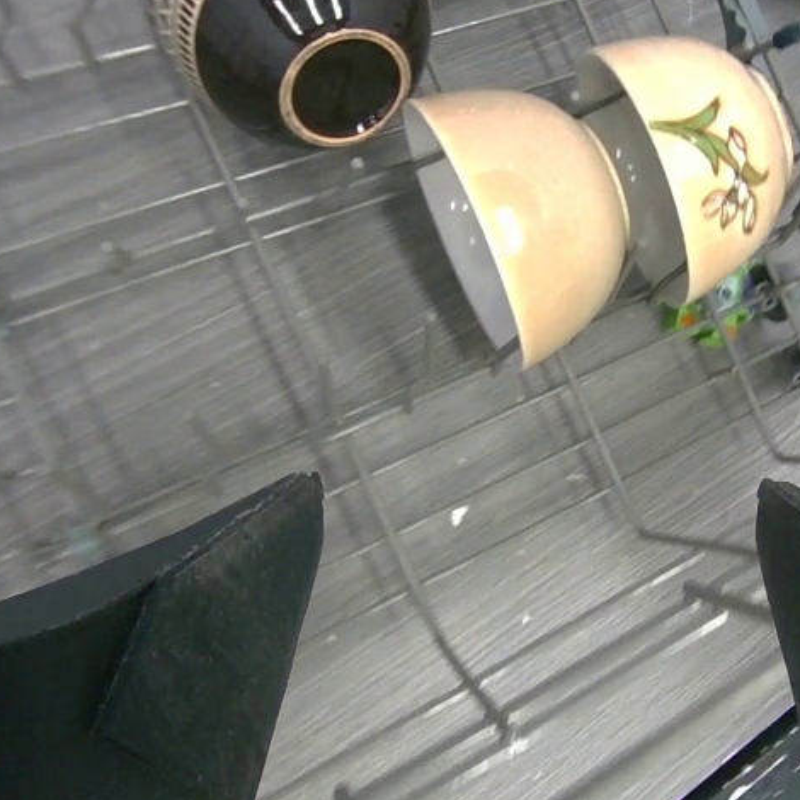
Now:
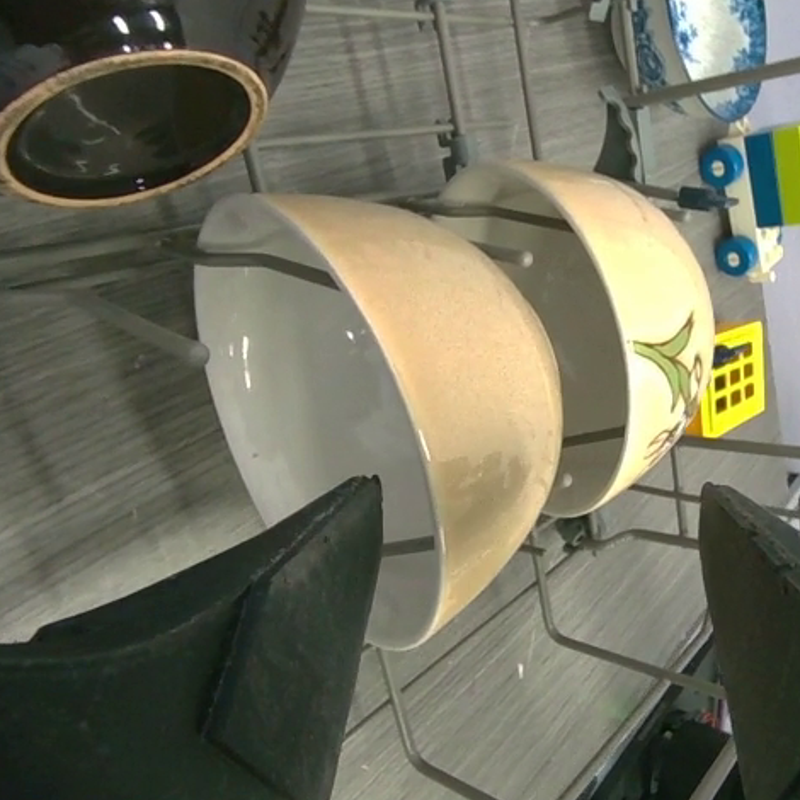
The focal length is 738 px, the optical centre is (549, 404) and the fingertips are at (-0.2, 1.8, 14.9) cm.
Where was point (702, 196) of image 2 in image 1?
[788, 32]
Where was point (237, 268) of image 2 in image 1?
[433, 164]
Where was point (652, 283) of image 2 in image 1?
[675, 84]
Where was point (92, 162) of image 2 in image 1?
[339, 112]
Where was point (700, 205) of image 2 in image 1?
[788, 40]
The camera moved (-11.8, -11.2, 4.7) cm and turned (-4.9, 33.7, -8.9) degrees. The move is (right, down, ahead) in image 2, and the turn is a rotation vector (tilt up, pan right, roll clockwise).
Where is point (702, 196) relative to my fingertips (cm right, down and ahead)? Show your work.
In image 1: (788, 32)
Lens distortion: small
Corrected for the turn = (788, 32) rotated by (4.9, -33.7, 8.9) degrees = (405, -29)
Parallax in x = 405 − 702 = -297 px
Pixels from centre = 405 − 549 = -144 px
Depth = (focal length × move right − pixels from centre × move ahead) / parallax = (738 × (-11.8) − (-144) × 4.7) / (-297) = (-8708.4 − (-676.8)) / (-297) = -8031.6 / (-297) = 27.0 cm
Right of the camera = (x − centre x) × depth / focal length = (702 − 549) × 27.0 / 738 = 5.6 cm
Down from the camera = (y − centre y) × depth / focal length = (196 − 404) × 27.0 / 738 = -7.6 cm
Offset = (right, down, depth) − fingertips = (5.6, -7.6, 27.0) − (-0.2, 1.8, 14.9) = (5.8, -9.4, 12.1) cm
Would closing now pinch that exact spot? no
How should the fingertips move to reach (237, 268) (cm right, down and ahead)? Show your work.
In image 1: (433, 164)
Lens distortion: small
Corrected for the turn = (433, 164) rotated by (4.9, -33.7, 8.9) degrees = (-77, -65)
Parallax in y = -65 − 268 = -333 px
Pixels from centre = -65 − 404 = -469 px
Depth = (focal length × move down − pixels from centre × move ahead) / parallax = (738 × (-11.2) − (-469) × 4.7) / (-333) = (-8265.6 − (-2204.3)) / (-333) = -6061.3 / (-333) = 18.2 cm
Right of the camera = (x − centre x) × depth / focal length = (237 − 549) × 18.2 / 738 = -7.7 cm
Down from the camera = (y − centre y) × depth / focal length = (268 − 404) × 18.2 / 738 = -3.4 cm
Offset = (right, down, depth) − fingertips = (-7.7, -3.4, 18.2) − (-0.2, 1.8, 14.9) = (-7.5, -5.2, 3.3) cm
Would closing now pinch that exact spot? no
